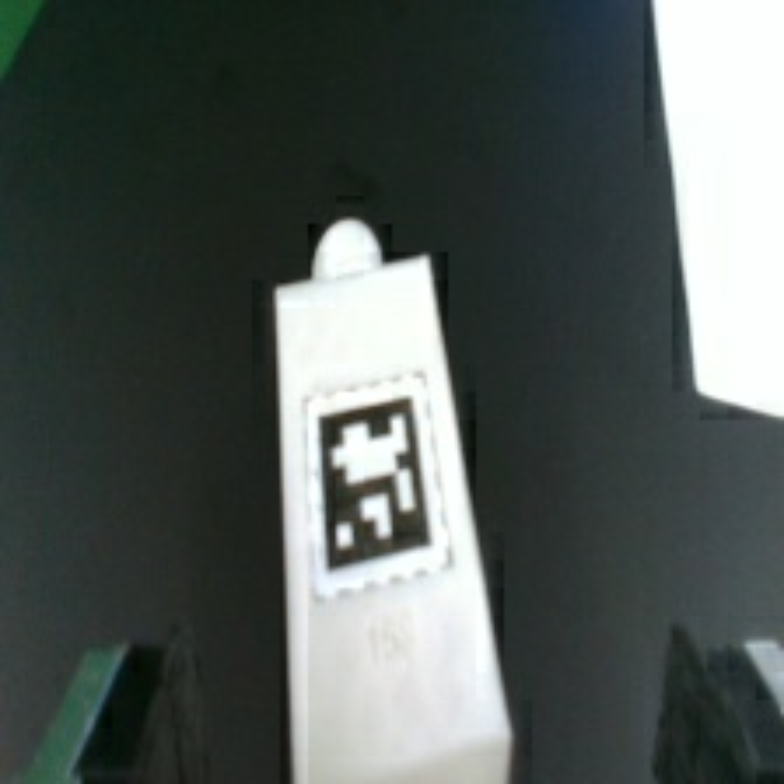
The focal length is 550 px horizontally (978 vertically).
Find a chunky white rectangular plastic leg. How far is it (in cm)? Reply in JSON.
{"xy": [397, 680], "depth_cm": 9.4}
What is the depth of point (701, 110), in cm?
20.1
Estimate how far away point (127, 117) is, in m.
0.20
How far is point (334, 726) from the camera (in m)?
0.09
